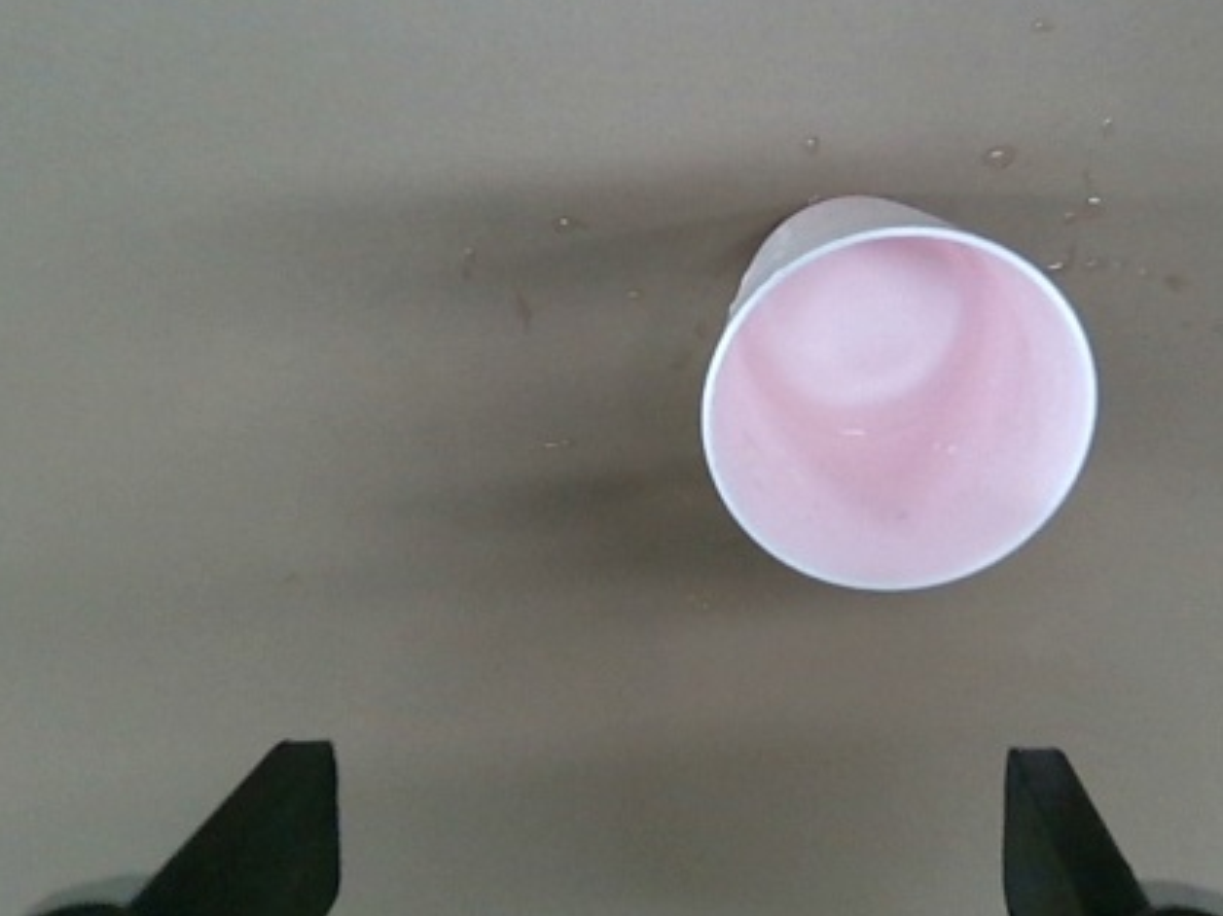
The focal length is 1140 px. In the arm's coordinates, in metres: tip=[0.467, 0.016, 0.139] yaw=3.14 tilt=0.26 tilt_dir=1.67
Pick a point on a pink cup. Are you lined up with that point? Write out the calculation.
Pink cup: at (897, 412)
Going straight down, the gripper lands at: (692, 393)
Error right in the image ≈ 0.053 m
Error up in the image ≈ -0.004 m
Image right, in the arm's axes = (cos(yaw), sin(yaw)) = (cos(3.14), sin(3.14)) = (-1.000, 0.002)
Image up, in the arm's axes = (-sin(yaw), cos(yaw)) = (-0.002, -1.000)
Move = error right · image right + error up · image up = 0.053 · (-1.000, 0.002) + (-0.004) · (-0.002, -1.000) = (-0.053, 0.004) m
Target = tip + move = (0.467, 0.016) + (-0.053, 0.004) = (0.414, 0.020) m
Length of the move = √((-0.053)² + 0.004²) = 0.053 m
Lined up (within 0.02 m)? 0.053 ≥ 0.02, so no
